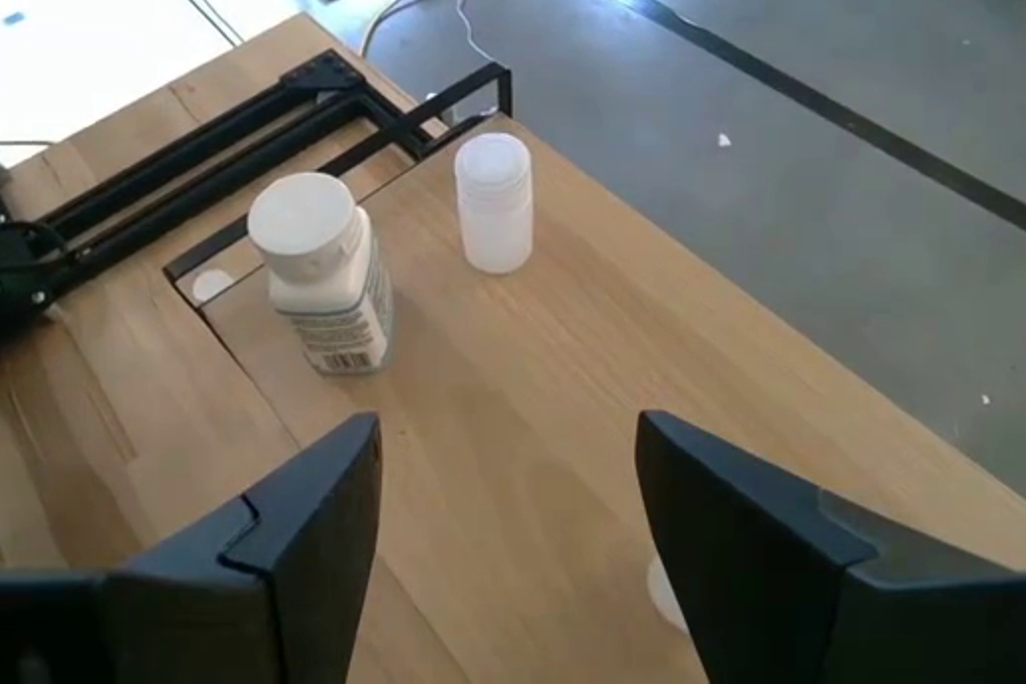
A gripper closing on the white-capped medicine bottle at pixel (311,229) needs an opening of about 5 centimetres.
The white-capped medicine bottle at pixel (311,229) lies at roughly 23 centimetres from the camera.
